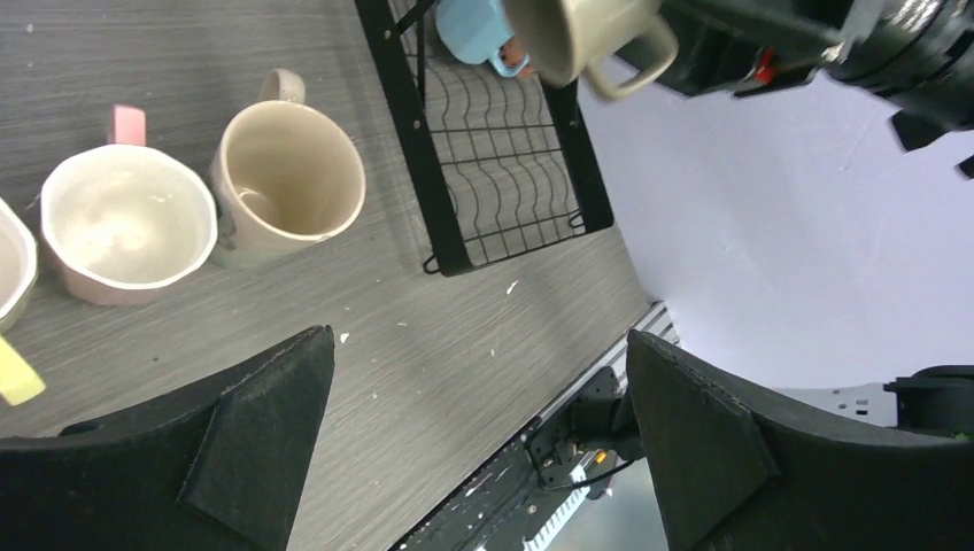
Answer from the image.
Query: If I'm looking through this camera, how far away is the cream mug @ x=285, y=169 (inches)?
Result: Approximately 14.9 in.
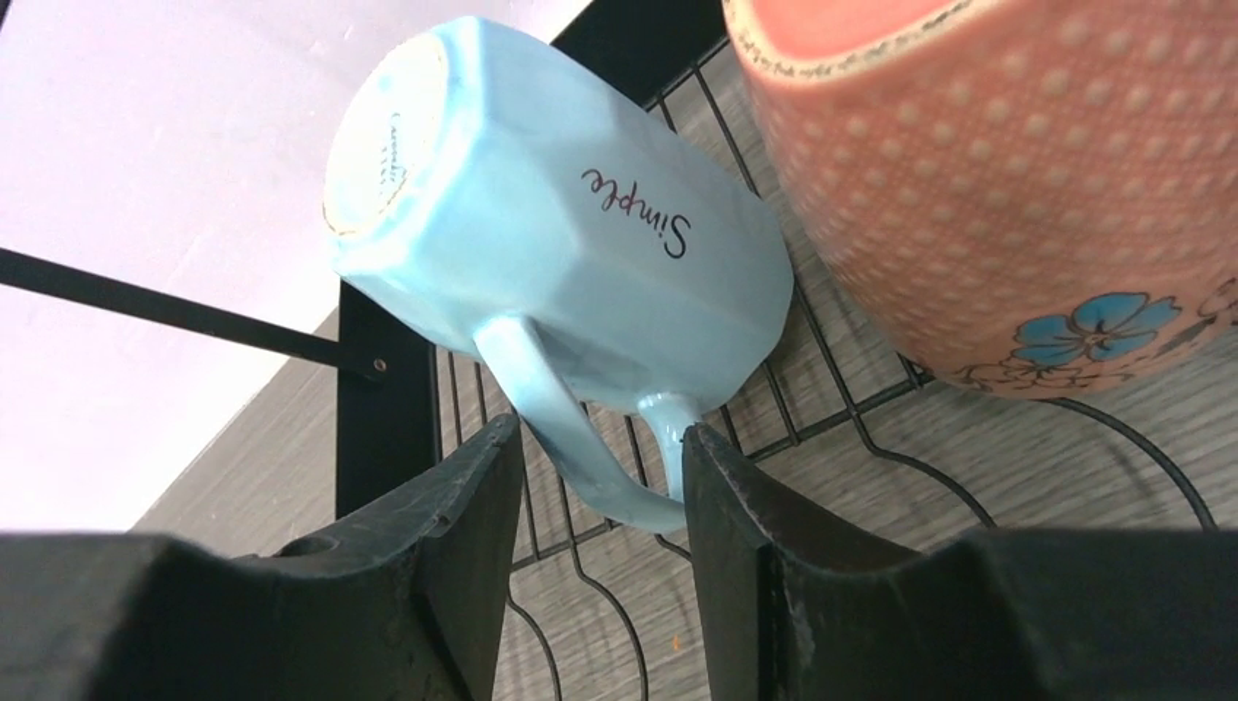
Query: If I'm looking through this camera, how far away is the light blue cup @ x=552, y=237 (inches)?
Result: Approximately 5.2 in.
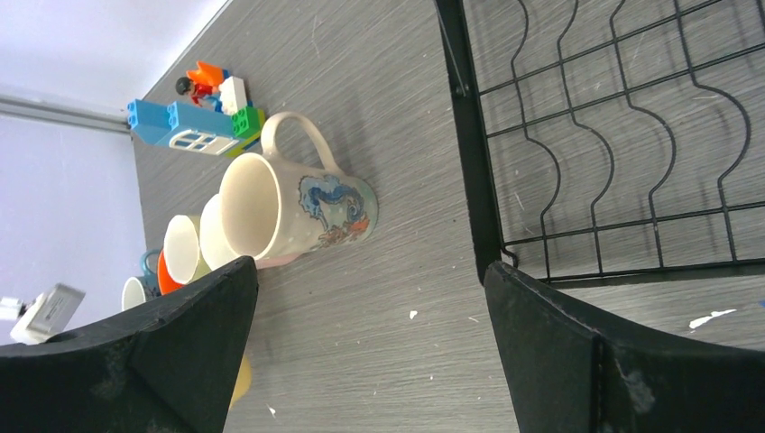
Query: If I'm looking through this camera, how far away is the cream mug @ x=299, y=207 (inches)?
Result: Approximately 12.7 in.
